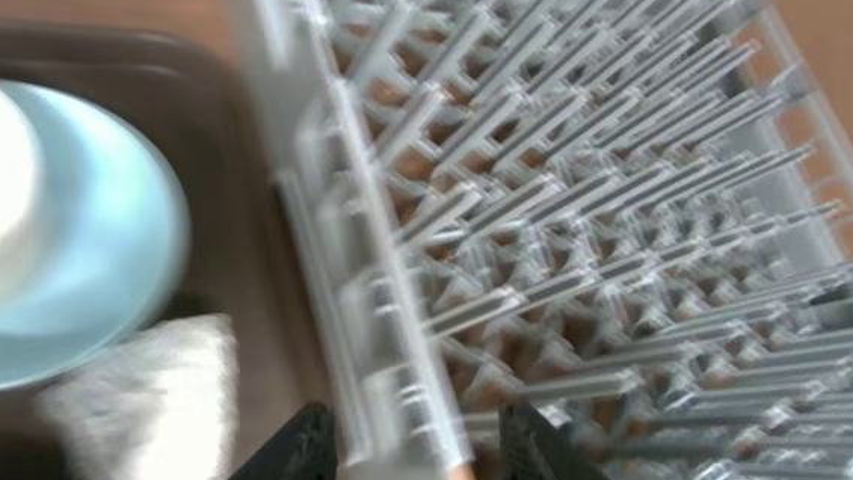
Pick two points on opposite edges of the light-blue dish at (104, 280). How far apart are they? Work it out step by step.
True size ≈ 10.5 cm
Edge pixels: (29, 382), (108, 113)
Size in the image = √((108 − 29)² + (382 − 113)²) = 280 px
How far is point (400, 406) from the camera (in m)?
0.20
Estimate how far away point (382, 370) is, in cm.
20.1
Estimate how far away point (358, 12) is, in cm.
31.6
